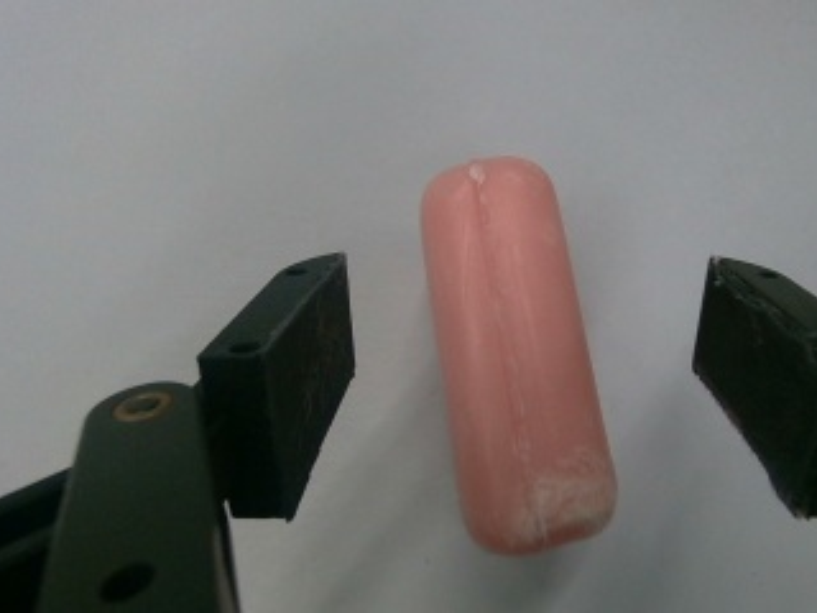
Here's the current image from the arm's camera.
How wide does the hand have to open to take the pink sausage-shaped toy at (524, 417)? Roughly is fine. Spell it out.
three centimetres
Before I go further, how long is the pink sausage-shaped toy at (524, 417)? Roughly is fine. Spell it out.
eight centimetres
Tell me the distance from the viewpoint to the pink sausage-shaped toy at (524, 417). Roughly is fine. Spell it out.
ten centimetres
